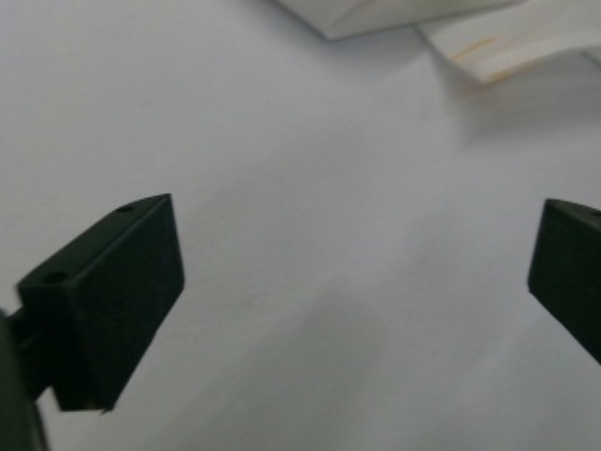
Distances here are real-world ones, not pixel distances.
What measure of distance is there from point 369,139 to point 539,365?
0.109 metres

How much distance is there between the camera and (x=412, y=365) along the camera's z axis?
0.434 ft

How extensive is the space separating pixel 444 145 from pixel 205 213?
10.5 centimetres

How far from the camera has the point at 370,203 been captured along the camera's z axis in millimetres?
163

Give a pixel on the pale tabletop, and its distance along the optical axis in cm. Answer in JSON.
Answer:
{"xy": [215, 113], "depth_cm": 19.6}

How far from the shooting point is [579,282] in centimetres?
8.0

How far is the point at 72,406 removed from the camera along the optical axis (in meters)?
0.072

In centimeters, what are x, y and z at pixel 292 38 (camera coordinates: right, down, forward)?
(-0.4, -9.9, 21.6)

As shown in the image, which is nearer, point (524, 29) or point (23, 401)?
point (23, 401)

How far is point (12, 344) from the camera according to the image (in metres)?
0.063

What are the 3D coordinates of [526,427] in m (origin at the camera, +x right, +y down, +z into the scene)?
(0.069, 0.062, 0.119)

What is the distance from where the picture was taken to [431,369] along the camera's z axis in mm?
131

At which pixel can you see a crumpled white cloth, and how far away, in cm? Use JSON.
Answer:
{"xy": [534, 31], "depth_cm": 19.2}

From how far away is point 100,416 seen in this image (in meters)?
0.137

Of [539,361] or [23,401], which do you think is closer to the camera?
[23,401]

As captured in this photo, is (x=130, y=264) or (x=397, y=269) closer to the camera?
(x=130, y=264)

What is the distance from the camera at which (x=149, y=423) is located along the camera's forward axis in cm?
13.4

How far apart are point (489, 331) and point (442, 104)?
105mm

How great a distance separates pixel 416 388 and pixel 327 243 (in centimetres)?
6.0
